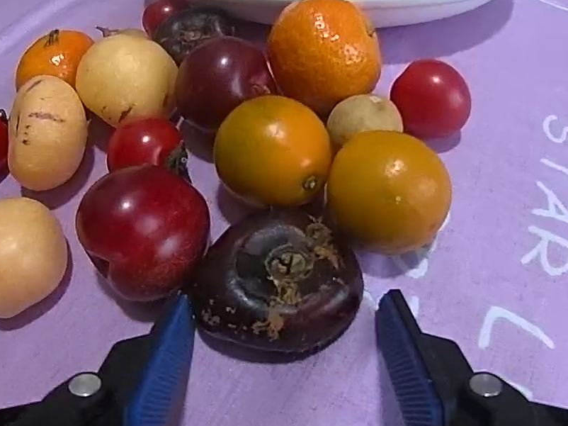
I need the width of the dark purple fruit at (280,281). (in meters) 0.049 meters.
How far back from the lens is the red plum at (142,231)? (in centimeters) 11.5 centimeters.
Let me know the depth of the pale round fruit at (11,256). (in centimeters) 12.1 centimeters.
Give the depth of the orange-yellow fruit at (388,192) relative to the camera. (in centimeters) 12.1 centimeters.
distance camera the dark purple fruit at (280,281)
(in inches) 4.5 inches.
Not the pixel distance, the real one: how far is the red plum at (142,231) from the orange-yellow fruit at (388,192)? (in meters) 0.069 meters.
